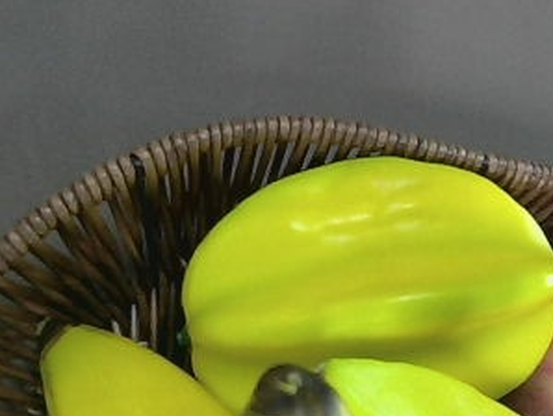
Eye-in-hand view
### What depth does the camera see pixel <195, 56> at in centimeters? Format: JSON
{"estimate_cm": 25.9}

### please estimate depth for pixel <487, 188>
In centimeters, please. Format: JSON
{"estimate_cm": 22.8}

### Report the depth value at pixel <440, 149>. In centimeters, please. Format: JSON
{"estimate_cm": 24.2}

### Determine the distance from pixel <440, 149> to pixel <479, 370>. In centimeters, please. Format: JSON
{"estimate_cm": 6.2}

